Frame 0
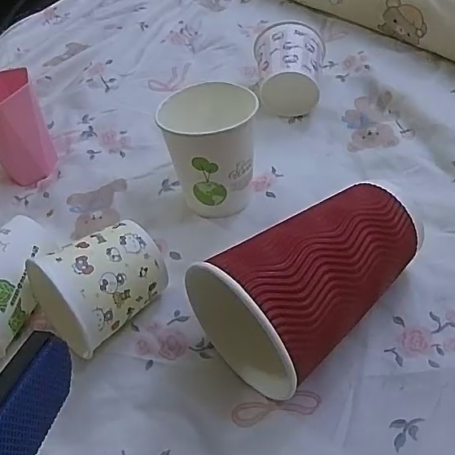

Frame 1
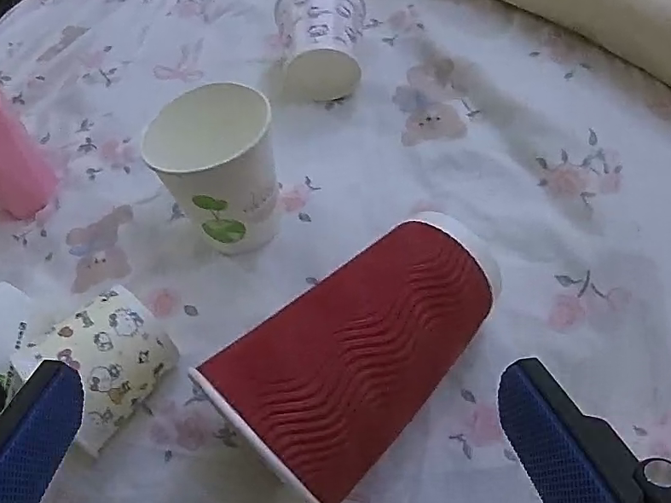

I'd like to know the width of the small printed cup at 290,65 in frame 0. The true width of the small printed cup at 290,65 in frame 0 is 2.2 in.
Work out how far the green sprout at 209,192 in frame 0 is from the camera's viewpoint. Seen from the camera, the green sprout at 209,192 in frame 0 lies at a depth of 13.7 in.
